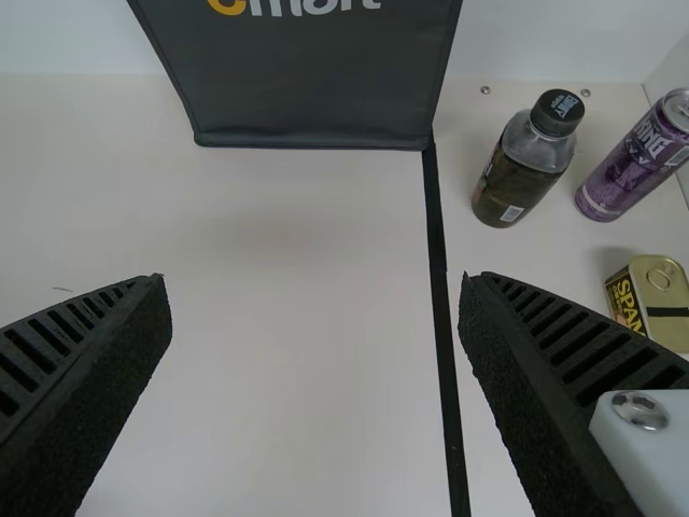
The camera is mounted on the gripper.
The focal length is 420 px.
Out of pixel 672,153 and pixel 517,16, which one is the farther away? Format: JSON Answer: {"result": "pixel 517,16"}
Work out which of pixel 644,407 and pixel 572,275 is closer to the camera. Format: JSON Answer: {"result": "pixel 644,407"}
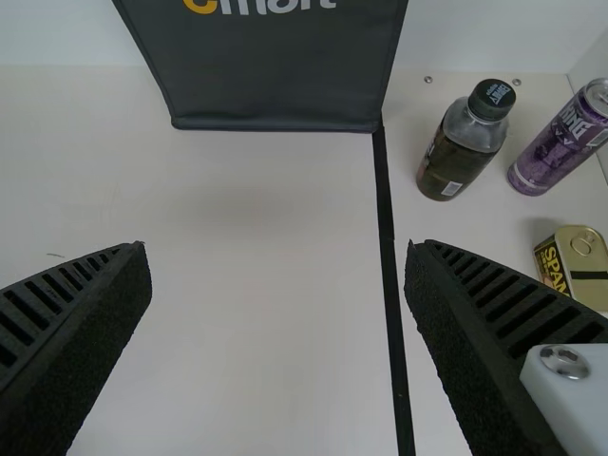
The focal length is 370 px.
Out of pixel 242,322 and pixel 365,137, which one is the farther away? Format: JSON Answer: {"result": "pixel 365,137"}
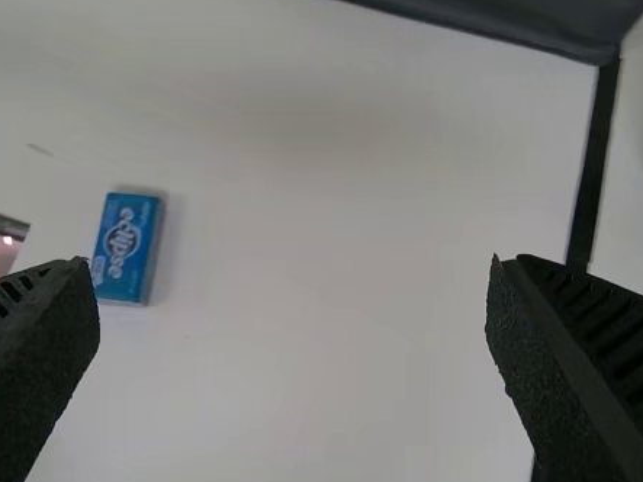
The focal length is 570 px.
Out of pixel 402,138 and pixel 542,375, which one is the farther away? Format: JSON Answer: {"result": "pixel 402,138"}
